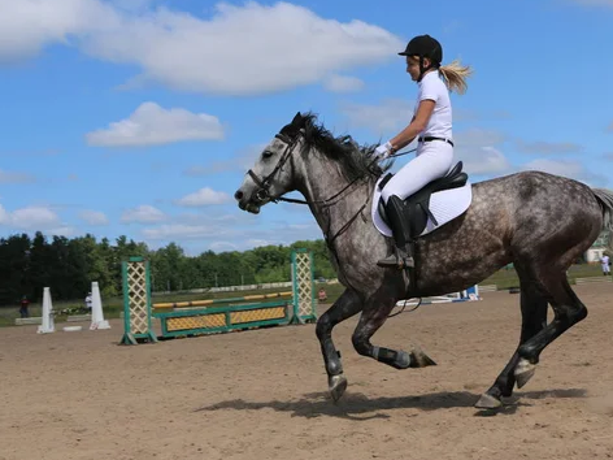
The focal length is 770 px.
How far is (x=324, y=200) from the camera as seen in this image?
743 centimetres

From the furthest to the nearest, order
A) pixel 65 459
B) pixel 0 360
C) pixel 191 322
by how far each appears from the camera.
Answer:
pixel 191 322
pixel 0 360
pixel 65 459

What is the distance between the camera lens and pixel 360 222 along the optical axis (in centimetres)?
718

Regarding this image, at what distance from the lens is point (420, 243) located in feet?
22.7

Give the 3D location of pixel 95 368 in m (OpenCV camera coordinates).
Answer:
(-3.66, 2.40, 13.42)

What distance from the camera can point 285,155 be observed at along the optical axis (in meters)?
7.53

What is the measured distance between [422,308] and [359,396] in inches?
796

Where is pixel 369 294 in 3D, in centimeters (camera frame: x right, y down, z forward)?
(56, 57, 693)

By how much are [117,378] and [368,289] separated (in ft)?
19.3

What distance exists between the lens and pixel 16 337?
24.8 metres

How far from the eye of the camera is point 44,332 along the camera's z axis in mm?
25818

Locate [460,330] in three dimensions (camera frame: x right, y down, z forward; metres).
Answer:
(3.18, 2.08, 16.04)

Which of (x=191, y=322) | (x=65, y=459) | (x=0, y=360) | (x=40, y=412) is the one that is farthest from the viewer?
(x=191, y=322)

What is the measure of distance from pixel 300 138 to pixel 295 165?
27 cm

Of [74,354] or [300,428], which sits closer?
[300,428]

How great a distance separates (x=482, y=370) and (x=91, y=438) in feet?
15.9

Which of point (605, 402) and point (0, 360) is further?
point (0, 360)

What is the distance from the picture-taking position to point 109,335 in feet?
73.8

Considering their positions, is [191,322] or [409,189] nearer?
[409,189]

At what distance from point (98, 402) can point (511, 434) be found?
5.17m

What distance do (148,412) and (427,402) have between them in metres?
2.86

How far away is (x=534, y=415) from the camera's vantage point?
6.50 metres

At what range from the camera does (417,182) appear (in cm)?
683
